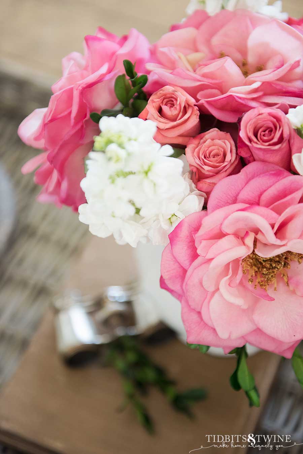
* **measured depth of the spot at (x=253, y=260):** 32.3 cm.
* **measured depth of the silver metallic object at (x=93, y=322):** 50.6 cm.
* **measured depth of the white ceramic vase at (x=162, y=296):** 42.3 cm.
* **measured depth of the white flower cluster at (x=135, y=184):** 28.8 cm.
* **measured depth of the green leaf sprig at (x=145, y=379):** 49.5 cm.
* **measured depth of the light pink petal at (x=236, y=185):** 30.6 cm.
